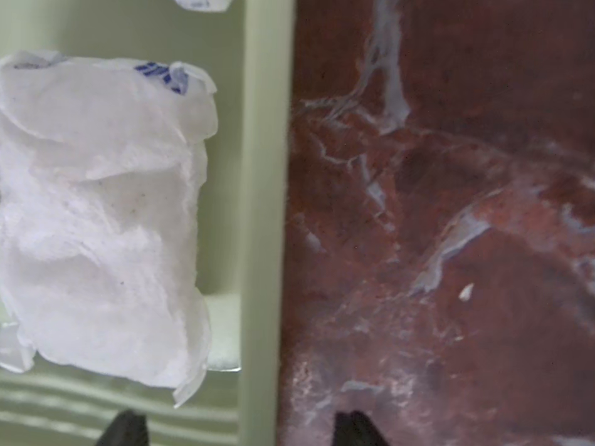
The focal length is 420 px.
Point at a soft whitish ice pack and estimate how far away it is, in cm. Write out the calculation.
Position in the image: (99, 128)
Opposite edges: (93, 371), (104, 59)
Span in the image = sqrt((104 - 93)**2 + (371 - 59)**2) = 312 px
Actual span ~ 8.8 cm
Depth = focal length * actual span / span in the image = 420 * 8.8 / 312 = 11.8 cm
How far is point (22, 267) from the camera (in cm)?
12.8
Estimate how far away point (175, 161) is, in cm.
11.1
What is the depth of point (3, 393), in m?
0.19
